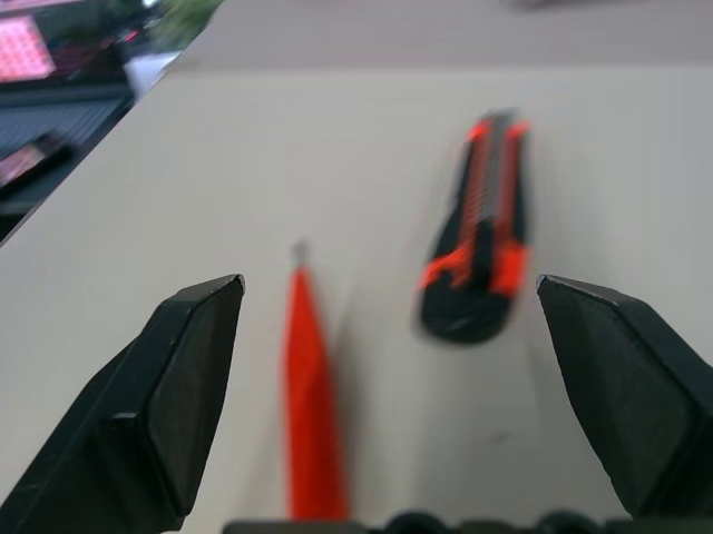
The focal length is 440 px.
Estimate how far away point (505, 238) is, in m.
0.177
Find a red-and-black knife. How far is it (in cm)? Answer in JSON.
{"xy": [481, 250], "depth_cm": 17.4}
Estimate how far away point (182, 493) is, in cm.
6.9
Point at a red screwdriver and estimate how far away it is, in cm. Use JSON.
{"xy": [310, 389], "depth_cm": 15.9}
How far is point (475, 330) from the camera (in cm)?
16.1
